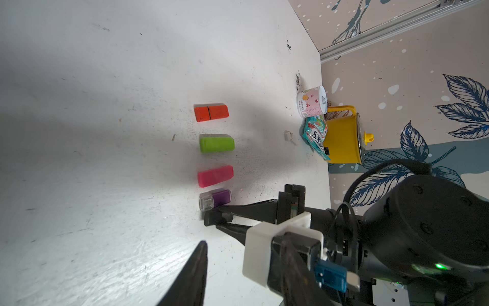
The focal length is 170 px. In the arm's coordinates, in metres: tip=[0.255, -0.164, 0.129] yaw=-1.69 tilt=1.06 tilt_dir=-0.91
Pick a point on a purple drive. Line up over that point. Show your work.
Purple drive: at (209, 201)
Going straight down, the gripper lands at: (148, 221)
Gap right in the picture: about 0.068 m
Gap up in the picture: about 0.013 m
Picture right, in the arm's axes = (cos(yaw), sin(yaw)) = (cos(-1.69), sin(-1.69)) = (-0.119, -0.993)
Picture up, in the arm's axes = (-sin(yaw), cos(yaw)) = (0.993, -0.119)
Move = gap right * picture right + gap up * picture up = 0.068 * (-0.119, -0.993) + 0.013 * (0.993, -0.119) = (0.005, -0.069) m
Goal = tip + move = (0.255, -0.164) + (0.005, -0.069) = (0.260, -0.233) m
Length of the move = sqrt(0.005^2 + (-0.069)^2) = 0.069 m
Lined up to begin with (within 0.02 m)? 0.069 >= 0.02, so no
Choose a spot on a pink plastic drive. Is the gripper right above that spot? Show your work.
Pink plastic drive: at (211, 176)
Going straight down, the gripper lands at: (148, 221)
Gap right in the picture: about 0.068 m
Gap up in the picture: about 0.041 m
Picture right, in the arm's axes = (cos(yaw), sin(yaw)) = (cos(-1.69), sin(-1.69)) = (-0.119, -0.993)
Picture up, in the arm's axes = (-sin(yaw), cos(yaw)) = (0.993, -0.119)
Move = gap right * picture right + gap up * picture up = 0.068 * (-0.119, -0.993) + 0.041 * (0.993, -0.119) = (0.033, -0.072) m
Goal = tip + move = (0.255, -0.164) + (0.033, -0.072) = (0.288, -0.236) m
Length of the move = sqrt(0.033^2 + (-0.072)^2) = 0.079 m
Lined up (within 0.02 m)? 0.079 >= 0.02, so no
